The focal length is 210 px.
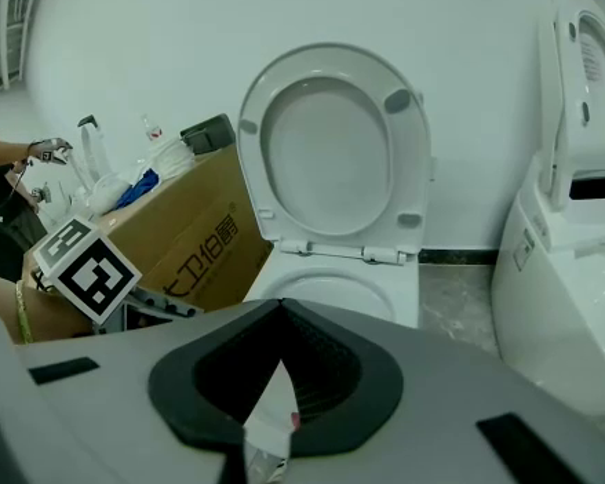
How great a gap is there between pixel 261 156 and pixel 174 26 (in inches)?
27.00

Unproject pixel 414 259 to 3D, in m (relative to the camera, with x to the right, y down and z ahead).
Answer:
(0.240, 0.045, 0.435)

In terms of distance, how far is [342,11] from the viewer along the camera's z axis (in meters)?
0.326

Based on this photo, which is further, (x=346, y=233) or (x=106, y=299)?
(x=346, y=233)

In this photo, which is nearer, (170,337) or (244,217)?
(170,337)

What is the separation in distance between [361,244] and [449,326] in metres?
0.530

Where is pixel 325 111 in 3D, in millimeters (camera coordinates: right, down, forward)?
(42, -211, 297)

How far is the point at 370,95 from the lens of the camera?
250 millimetres

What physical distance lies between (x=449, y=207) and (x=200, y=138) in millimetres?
888

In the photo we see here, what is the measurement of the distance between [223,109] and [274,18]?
347 mm

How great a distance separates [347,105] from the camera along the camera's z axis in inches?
11.04

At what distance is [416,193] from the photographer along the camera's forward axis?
12.46 inches

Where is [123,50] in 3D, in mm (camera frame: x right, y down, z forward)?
(-824, -841, 495)

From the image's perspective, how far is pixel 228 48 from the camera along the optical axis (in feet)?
1.486

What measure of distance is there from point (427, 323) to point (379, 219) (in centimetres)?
54.2

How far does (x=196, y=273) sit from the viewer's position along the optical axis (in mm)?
540

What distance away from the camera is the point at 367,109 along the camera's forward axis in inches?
10.81

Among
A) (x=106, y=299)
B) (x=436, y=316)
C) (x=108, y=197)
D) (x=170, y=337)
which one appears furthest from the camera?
(x=436, y=316)

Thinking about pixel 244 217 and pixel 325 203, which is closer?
pixel 325 203

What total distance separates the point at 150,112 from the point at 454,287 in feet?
4.964

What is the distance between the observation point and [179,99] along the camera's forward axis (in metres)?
0.624

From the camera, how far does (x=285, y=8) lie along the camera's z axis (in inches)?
13.52

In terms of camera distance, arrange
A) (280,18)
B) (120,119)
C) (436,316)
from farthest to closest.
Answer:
(120,119)
(436,316)
(280,18)
